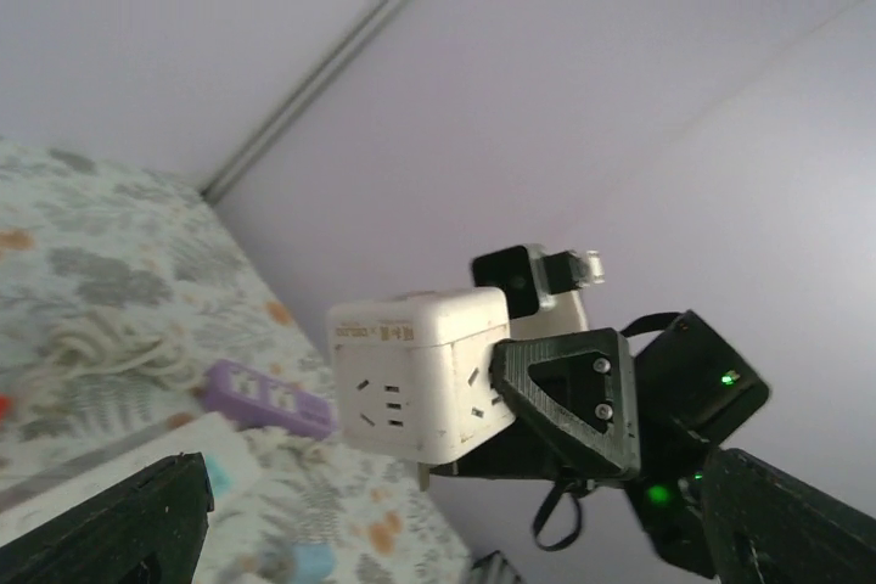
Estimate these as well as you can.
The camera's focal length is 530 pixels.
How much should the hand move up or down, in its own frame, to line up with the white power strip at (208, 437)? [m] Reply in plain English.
The up/down move of the end effector in its own frame that lines it up with the white power strip at (208, 437) is 0.239 m down.
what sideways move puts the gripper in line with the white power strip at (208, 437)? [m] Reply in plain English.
The sideways correction needed to align the end effector with the white power strip at (208, 437) is 0.210 m left.
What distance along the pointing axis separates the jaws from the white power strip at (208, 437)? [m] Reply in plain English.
Projected onto the approach axis, the distance from the fingertips to the white power strip at (208, 437) comes to 0.287 m.
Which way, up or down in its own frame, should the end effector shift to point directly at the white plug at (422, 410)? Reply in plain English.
In the gripper frame, the vertical direction toward the white plug at (422, 410) is down.
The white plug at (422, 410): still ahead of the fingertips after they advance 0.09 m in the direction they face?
No
